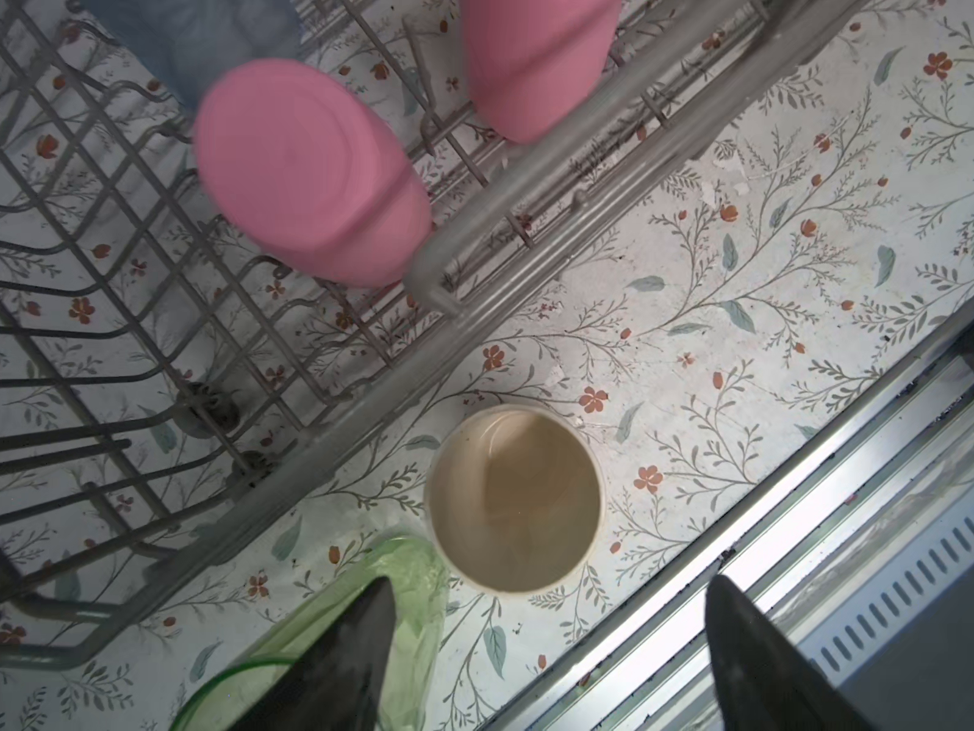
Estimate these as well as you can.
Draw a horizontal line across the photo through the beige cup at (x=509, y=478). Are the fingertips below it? yes
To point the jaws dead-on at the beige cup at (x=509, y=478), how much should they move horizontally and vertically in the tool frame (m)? left 0.026 m, down 0.101 m
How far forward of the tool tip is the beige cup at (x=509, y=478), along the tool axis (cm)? 15.2 cm
